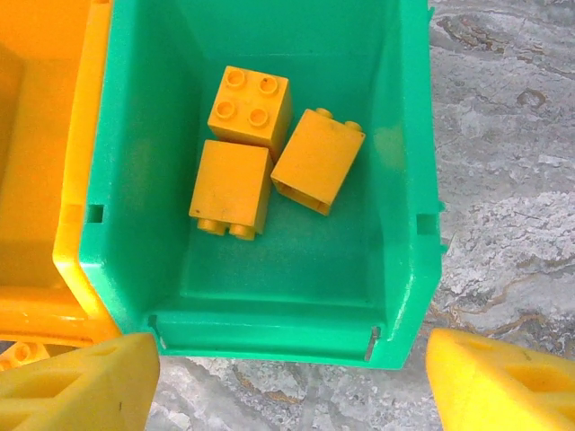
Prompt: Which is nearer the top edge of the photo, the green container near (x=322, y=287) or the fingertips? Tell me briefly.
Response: The green container near (x=322, y=287) is nearer the top of the photo than the fingertips.

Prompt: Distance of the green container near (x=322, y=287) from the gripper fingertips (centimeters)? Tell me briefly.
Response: About 9.4 cm from the green container near (x=322, y=287).

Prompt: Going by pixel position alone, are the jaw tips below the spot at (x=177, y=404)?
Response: No.

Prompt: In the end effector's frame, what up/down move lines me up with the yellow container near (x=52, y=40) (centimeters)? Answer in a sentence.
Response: Move the gripper 7.8 cm up.

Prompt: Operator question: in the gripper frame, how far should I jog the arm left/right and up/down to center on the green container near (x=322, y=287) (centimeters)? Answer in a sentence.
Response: It's 1.7 cm right and 4.2 cm down.

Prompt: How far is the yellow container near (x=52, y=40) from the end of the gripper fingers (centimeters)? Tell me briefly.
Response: Estimated at 22.5 cm.

